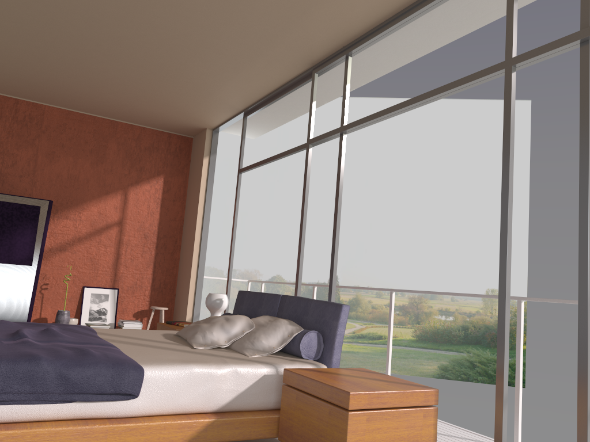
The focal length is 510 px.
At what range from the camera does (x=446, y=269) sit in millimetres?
22731

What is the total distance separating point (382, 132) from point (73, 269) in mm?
19328

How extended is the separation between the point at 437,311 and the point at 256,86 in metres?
19.1

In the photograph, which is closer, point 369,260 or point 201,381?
point 201,381

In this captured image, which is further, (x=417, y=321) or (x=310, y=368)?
(x=417, y=321)

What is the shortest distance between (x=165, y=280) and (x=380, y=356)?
1711 centimetres

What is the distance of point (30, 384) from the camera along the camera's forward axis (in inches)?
90.2

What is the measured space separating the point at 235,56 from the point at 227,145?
20682 mm

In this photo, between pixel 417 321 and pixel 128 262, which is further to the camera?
pixel 417 321

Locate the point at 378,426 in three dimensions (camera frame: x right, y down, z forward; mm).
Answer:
(393, 965, 2394)

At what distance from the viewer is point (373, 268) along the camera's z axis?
76.3 feet

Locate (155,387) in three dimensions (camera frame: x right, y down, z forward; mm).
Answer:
(-708, 846, 2602)

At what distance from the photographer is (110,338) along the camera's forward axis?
3554 millimetres

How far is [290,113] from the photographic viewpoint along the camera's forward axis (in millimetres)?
6325

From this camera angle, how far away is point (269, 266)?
2405 centimetres

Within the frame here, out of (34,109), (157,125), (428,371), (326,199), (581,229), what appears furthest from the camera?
(326,199)

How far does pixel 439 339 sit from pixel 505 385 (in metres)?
20.8

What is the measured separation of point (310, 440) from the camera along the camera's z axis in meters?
2.54

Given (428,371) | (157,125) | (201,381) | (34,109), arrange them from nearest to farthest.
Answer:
1. (201,381)
2. (34,109)
3. (157,125)
4. (428,371)

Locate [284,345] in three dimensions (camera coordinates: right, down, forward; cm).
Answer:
(-7, 80, 331)

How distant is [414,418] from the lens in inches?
98.7

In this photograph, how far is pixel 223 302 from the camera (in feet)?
16.0

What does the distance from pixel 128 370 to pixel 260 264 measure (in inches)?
854
